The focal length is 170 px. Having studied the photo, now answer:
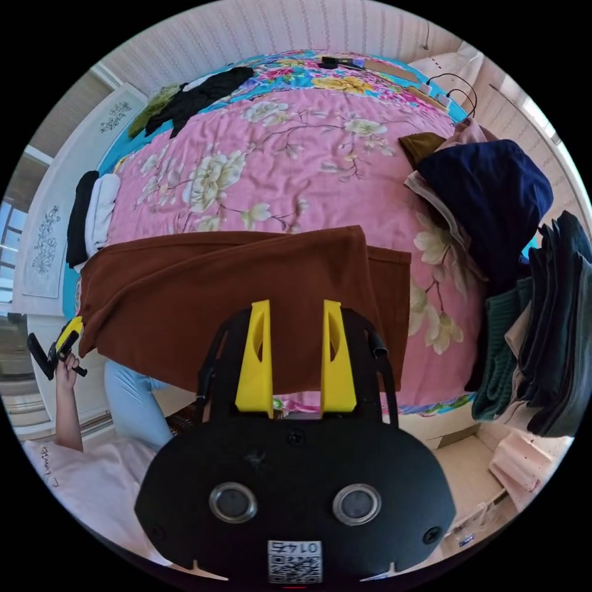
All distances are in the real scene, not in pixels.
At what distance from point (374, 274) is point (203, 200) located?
0.32 m

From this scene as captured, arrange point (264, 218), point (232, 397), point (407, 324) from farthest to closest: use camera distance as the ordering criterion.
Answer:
point (264, 218) > point (407, 324) > point (232, 397)

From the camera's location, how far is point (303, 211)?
0.752ft

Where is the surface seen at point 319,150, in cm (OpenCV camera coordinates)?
(3.7, -26.9, 23.3)

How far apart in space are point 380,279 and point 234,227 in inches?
8.75

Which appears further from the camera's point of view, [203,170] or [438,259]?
[203,170]

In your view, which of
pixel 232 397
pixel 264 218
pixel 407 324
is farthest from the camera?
pixel 264 218

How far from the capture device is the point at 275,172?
0.24 m

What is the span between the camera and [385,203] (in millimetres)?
215

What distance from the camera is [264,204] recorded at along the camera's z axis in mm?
238

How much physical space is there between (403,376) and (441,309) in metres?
0.11

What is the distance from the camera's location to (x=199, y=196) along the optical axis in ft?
0.88

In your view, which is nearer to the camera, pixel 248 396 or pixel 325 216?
pixel 248 396

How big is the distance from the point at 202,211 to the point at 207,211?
0.01m

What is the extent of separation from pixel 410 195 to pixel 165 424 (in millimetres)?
780

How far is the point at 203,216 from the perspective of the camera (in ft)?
0.84

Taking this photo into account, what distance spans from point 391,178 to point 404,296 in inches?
7.94

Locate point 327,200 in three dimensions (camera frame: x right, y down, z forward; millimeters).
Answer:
(43, -151, 228)

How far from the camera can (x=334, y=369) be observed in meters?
0.07

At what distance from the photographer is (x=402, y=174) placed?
0.22m

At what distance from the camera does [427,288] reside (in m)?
0.20

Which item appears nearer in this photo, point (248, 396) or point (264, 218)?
point (248, 396)

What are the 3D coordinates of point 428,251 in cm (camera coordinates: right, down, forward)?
(19.3, -7.4, 20.3)
